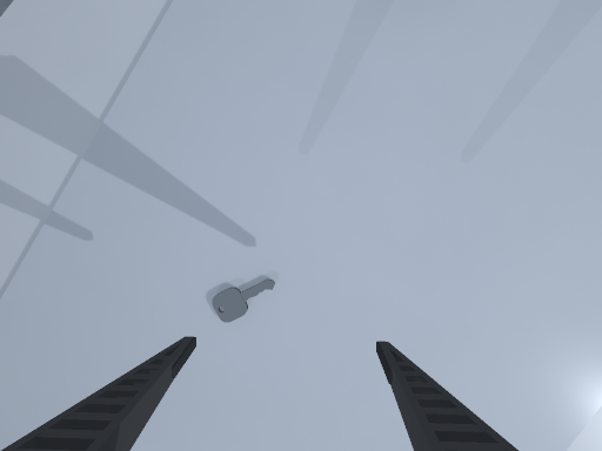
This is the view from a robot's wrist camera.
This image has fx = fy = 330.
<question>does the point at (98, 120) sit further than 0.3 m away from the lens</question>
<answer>nope</answer>
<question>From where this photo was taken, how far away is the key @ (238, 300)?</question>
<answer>0.200 m</answer>
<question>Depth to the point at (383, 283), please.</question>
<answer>0.199 m</answer>
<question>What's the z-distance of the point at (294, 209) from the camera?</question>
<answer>0.198 m</answer>
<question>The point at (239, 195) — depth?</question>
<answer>0.199 m</answer>
